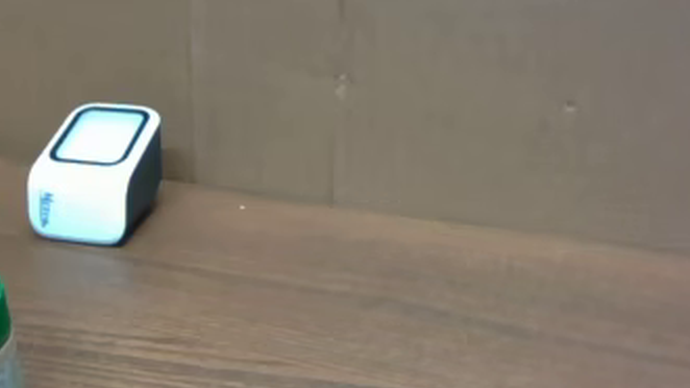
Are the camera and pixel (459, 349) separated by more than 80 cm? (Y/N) N
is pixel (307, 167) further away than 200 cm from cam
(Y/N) N
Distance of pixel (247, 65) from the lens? Approximately 63.6 cm
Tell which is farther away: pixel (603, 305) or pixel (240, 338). Pixel (603, 305)
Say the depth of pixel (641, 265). Approximately 57.5 cm
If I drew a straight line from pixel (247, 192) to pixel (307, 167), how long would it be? Approximately 7.1 cm
